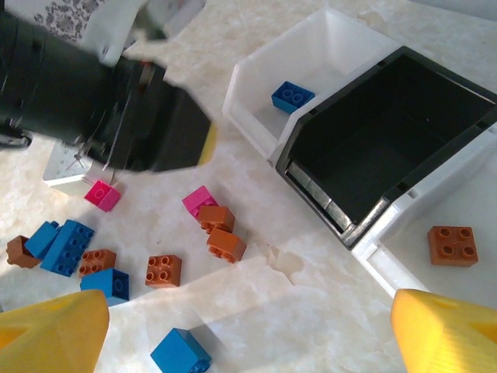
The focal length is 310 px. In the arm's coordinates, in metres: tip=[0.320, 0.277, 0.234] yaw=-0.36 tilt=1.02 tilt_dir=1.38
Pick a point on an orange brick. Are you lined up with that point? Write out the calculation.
Orange brick: pixel (227, 246)
Spot straight below the gripper: (311, 351)
Error right in the image ≈ -0.072 m
Error up in the image ≈ 0.094 m
Image right, in the arm's axes = (cos(yaw), sin(yaw)) = (cos(-0.36), sin(-0.36)) = (0.936, -0.352)
Image up, in the arm's axes = (-sin(yaw), cos(yaw)) = (0.352, 0.936)
Move = error right * image right + error up * image up = -0.072 * (0.936, -0.352) + 0.094 * (0.352, 0.936) = (-0.034, 0.113) m
Target = tip + move = (0.320, 0.277) + (-0.034, 0.113) = (0.286, 0.390) m
Length of the move = sqrt((-0.034)^2 + 0.113^2) = 0.118 m
Lined up (within 0.02 m)? 0.118 >= 0.02, so no
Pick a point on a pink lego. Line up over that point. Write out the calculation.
Pink lego: pixel (200, 197)
Spot straight below the gripper: (311, 351)
Error right in the image ≈ -0.105 m
Error up in the image ≈ 0.155 m
Image right, in the arm's axes = (cos(yaw), sin(yaw)) = (cos(-0.36), sin(-0.36)) = (0.936, -0.352)
Image up, in the arm's axes = (-sin(yaw), cos(yaw)) = (0.352, 0.936)
Move = error right * image right + error up * image up = -0.105 * (0.936, -0.352) + 0.155 * (0.352, 0.936) = (-0.044, 0.182) m
Target = tip + move = (0.320, 0.277) + (-0.044, 0.182) = (0.276, 0.459) m
Length of the move = sqrt((-0.044)^2 + 0.182^2) = 0.187 m
Lined up before the move (within 0.02 m)? 0.187 >= 0.02, so no
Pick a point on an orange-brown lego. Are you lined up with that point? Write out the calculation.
Orange-brown lego: pixel (453, 248)
Spot straight below the gripper: (311, 351)
Error right in the image ≈ 0.132 m
Error up in the image ≈ 0.074 m
Image right, in the arm's axes = (cos(yaw), sin(yaw)) = (cos(-0.36), sin(-0.36)) = (0.936, -0.352)
Image up, in the arm's axes = (-sin(yaw), cos(yaw)) = (0.352, 0.936)
Move = error right * image right + error up * image up = 0.132 * (0.936, -0.352) + 0.074 * (0.352, 0.936) = (0.150, 0.023) m
Target = tip + move = (0.320, 0.277) + (0.150, 0.023) = (0.470, 0.300) m
Length of the move = sqrt(0.150^2 + 0.023^2) = 0.152 m
Lined up (within 0.02 m)? 0.152 >= 0.02, so no
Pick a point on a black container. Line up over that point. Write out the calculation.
Black container: pixel (382, 134)
Spot straight below the gripper: (311, 351)
Error right in the image ≈ 0.108 m
Error up in the image ≈ 0.224 m
Image right, in the arm's axes = (cos(yaw), sin(yaw)) = (cos(-0.36), sin(-0.36)) = (0.936, -0.352)
Image up, in the arm's axes = (-sin(yaw), cos(yaw)) = (0.352, 0.936)
Move = error right * image right + error up * image up = 0.108 * (0.936, -0.352) + 0.224 * (0.352, 0.936) = (0.180, 0.172) m
Target = tip + move = (0.320, 0.277) + (0.180, 0.172) = (0.500, 0.449) m
Length of the move = sqrt(0.180^2 + 0.172^2) = 0.249 m
Lined up before the move (within 0.02 m)? 0.249 >= 0.02, so no
